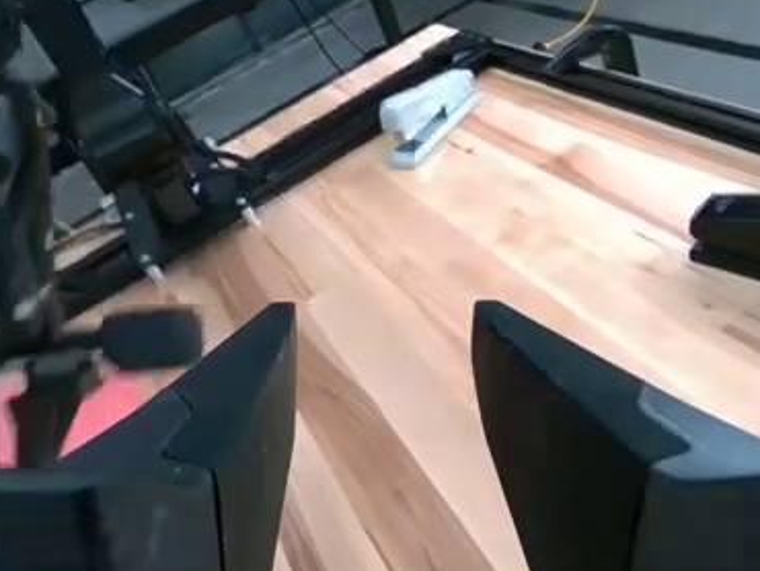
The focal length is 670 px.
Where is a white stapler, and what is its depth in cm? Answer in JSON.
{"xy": [428, 109], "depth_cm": 64.6}
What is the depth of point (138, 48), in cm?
96.2
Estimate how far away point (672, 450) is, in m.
0.06
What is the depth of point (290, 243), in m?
0.61
